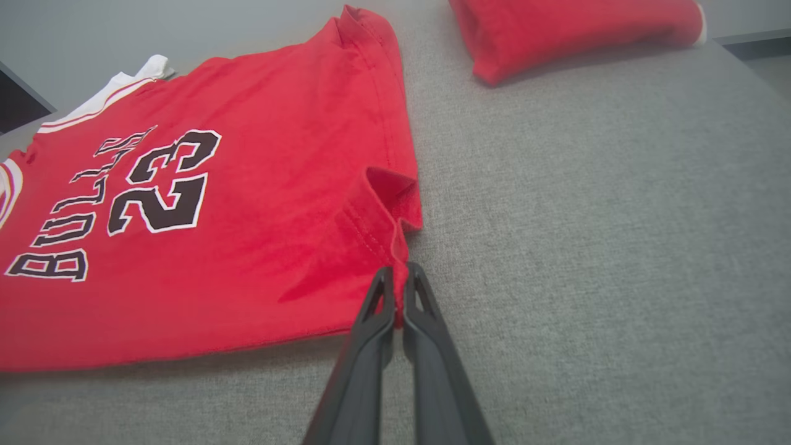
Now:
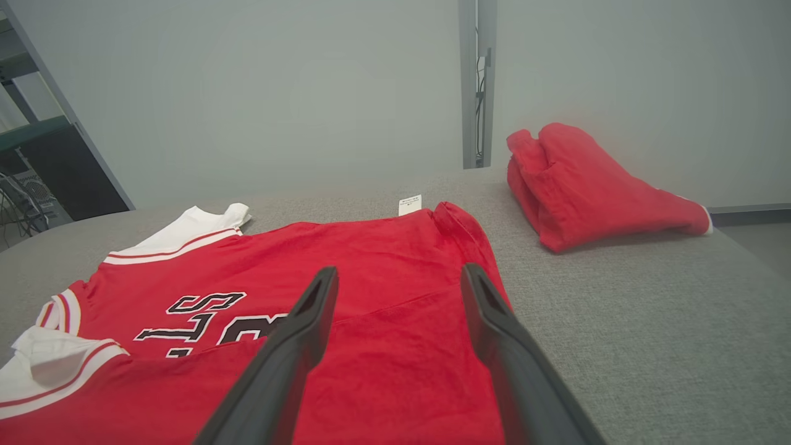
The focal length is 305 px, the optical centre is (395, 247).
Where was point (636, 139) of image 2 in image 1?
out of view
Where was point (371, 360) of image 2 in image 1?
[247, 240]
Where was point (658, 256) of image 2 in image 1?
[625, 76]
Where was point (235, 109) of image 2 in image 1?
out of view
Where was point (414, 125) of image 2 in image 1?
out of view
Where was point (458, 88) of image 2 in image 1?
out of view
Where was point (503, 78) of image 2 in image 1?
out of view
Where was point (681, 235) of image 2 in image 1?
[661, 48]
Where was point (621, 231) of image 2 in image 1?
[579, 44]
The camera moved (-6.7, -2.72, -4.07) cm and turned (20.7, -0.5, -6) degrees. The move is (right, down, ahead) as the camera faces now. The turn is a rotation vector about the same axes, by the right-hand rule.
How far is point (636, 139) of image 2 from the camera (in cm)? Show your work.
In image 1: out of view, so can't triangulate
Depth by eye ≈ 69.8 cm
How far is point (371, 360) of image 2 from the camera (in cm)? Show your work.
In image 1: (247, 240)
Lens distortion: small
With the camera's turn undone = (247, 240) rotated by (-20.7, 0.5, 6) degrees = (239, 337)
Parallax in x = 239 − 371 = -132 px
Pixels from centre = 239 − 395 = -156 px
Depth = (focal length × move right − pixels from centre × move ahead) / parallax = (305 × (-6.7) − (-156) × (-4.07)) / (-132) = (-2043.5 − 634.92) / (-132) = -2678.42 / (-132) = 20.3 cm
